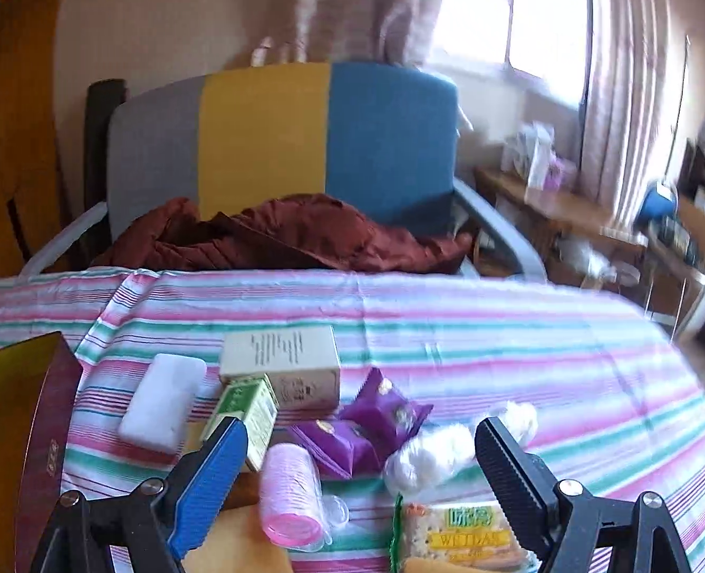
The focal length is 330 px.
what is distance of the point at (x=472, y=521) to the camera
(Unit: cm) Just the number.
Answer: 16.3
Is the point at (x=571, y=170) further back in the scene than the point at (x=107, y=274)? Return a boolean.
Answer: True
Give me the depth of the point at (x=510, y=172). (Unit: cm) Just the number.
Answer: 109.5
